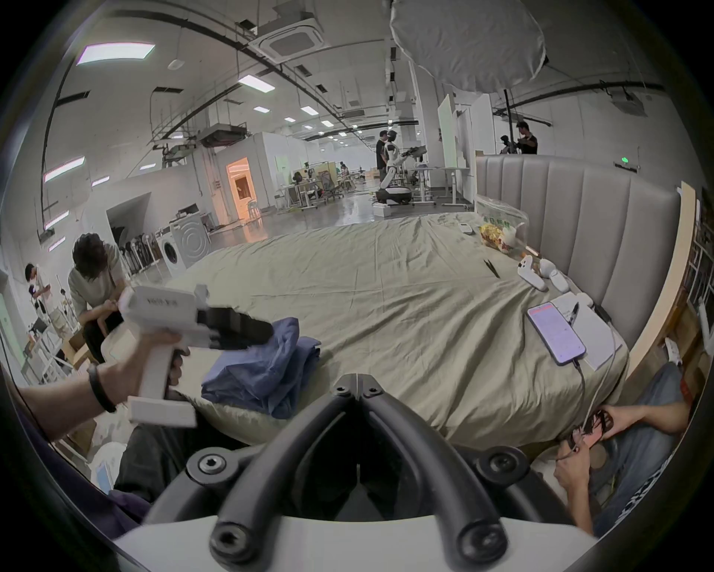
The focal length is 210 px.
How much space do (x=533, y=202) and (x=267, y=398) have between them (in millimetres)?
943

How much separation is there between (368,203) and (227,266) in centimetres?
427.4

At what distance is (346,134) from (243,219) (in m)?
4.800

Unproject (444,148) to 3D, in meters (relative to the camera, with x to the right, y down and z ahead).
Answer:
(1.850, -2.912, 3.595)

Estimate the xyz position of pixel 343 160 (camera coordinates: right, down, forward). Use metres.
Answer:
(-0.492, -4.450, 6.626)

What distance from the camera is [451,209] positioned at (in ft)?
10.614

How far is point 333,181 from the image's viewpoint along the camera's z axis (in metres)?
6.244

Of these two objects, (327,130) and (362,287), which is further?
(327,130)

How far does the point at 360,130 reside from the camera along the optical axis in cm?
611.5

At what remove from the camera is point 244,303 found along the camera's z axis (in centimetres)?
61.0

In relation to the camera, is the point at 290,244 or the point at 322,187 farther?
the point at 322,187

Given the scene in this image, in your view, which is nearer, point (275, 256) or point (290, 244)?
point (275, 256)

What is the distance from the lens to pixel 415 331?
16.14 inches

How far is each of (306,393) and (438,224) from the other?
0.968m

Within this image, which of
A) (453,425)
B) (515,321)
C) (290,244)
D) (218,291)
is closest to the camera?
(453,425)

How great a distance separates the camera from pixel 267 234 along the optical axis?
3958 mm

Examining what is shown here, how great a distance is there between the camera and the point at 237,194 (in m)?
6.546

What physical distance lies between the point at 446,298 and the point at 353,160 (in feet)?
24.925

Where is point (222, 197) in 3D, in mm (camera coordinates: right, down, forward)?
(-5082, -3323, 6469)

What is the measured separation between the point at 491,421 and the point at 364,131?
8153mm

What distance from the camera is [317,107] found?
5705mm

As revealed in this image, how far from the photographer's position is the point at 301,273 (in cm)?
72.1

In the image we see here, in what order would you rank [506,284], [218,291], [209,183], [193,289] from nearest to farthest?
[506,284] < [218,291] < [193,289] < [209,183]
